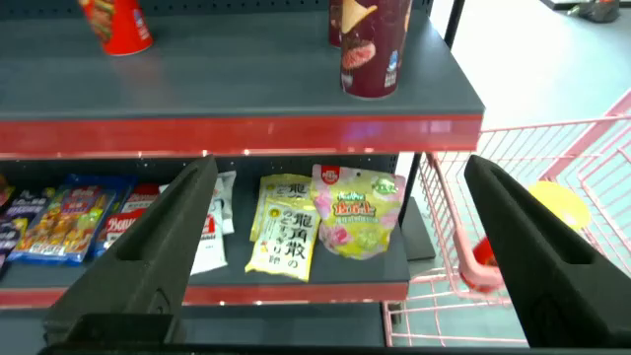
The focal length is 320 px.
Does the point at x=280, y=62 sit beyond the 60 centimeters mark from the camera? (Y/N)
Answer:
N.
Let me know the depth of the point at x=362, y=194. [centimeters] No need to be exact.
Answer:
Approximately 59 centimeters.
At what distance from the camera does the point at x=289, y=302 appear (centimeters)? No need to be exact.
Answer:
Approximately 67 centimeters.
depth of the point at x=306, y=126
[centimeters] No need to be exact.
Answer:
Approximately 34 centimeters.
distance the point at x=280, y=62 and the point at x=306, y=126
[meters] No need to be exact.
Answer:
Approximately 0.13 meters.
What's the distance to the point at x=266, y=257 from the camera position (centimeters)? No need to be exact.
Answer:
Approximately 67 centimeters.
